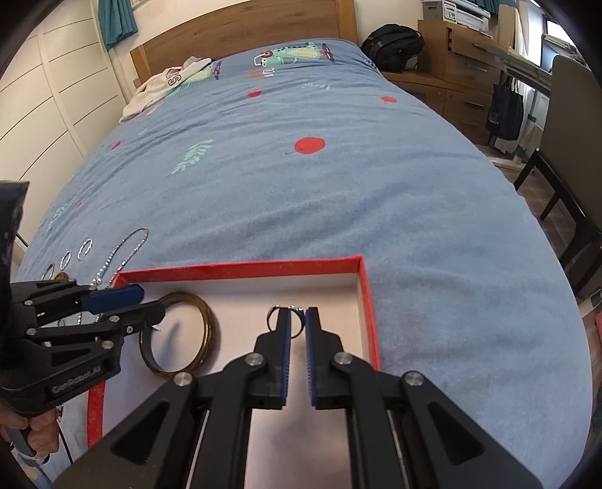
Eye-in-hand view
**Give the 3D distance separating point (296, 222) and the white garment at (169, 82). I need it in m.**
1.278 m

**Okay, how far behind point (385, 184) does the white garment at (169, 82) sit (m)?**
0.611 m

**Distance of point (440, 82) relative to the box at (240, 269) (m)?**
1.516 m

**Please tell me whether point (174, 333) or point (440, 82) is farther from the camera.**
Point (440, 82)

